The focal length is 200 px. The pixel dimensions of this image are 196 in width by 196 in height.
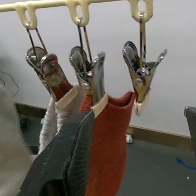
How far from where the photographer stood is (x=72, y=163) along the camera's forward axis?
67 millimetres

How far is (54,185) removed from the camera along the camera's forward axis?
0.200 ft

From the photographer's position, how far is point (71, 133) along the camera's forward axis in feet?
0.253

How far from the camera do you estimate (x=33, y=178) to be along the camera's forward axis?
0.065 meters

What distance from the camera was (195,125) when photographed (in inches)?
3.50

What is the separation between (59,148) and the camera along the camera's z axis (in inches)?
2.80

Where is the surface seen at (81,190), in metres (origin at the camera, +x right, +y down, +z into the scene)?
(-0.006, 0.034, 0.076)

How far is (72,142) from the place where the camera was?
0.238 ft

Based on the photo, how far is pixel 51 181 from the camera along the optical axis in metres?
0.061

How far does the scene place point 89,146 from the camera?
0.289ft
